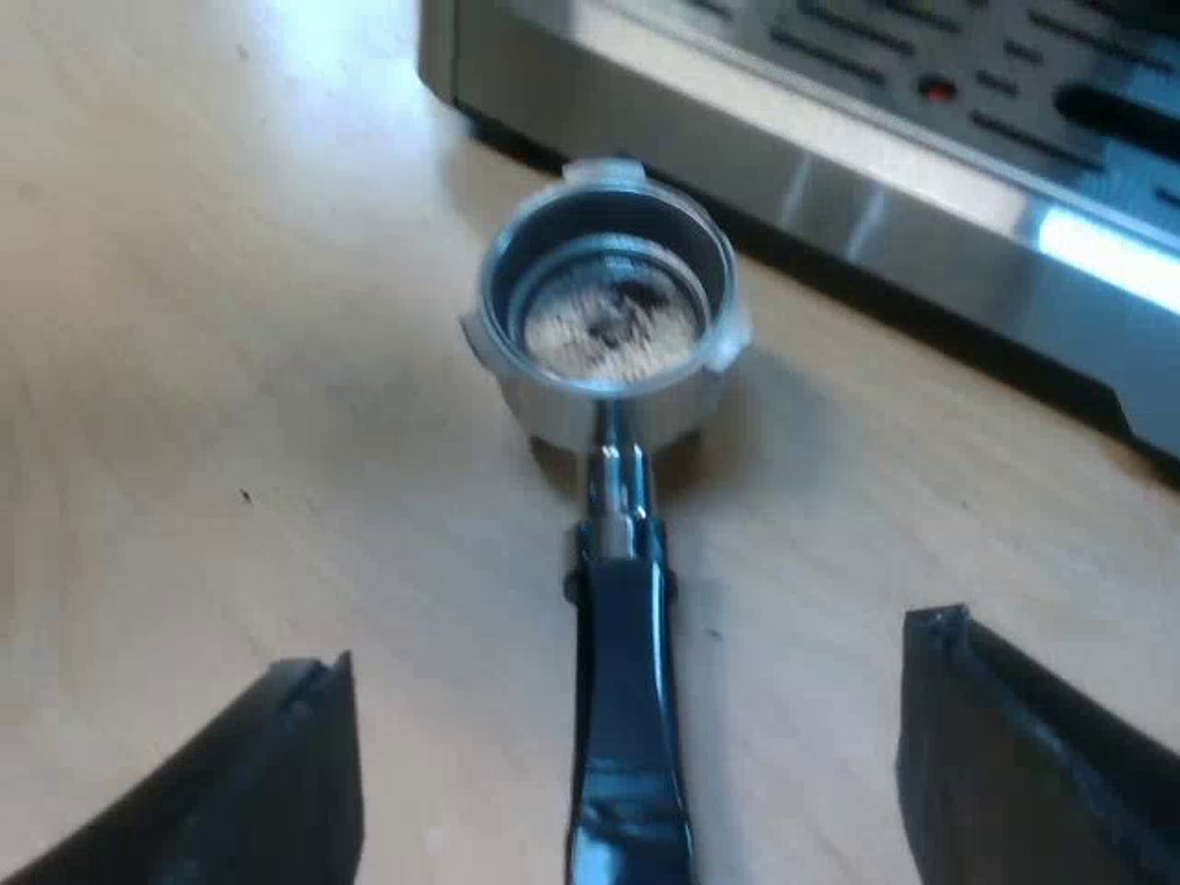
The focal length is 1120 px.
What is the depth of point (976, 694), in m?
0.10
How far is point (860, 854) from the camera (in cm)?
24.4
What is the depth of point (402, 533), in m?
0.29
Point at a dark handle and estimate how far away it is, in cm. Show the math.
Position in the image: (629, 821)
Opposite edges: (578, 721), (675, 721)
Size in pixels = 675 − 578 = 97 px
Real size ≈ 2.0 cm
Depth = focal length × real size / size in pixels = 1120 × 2.0 / 97 = 23.1 cm
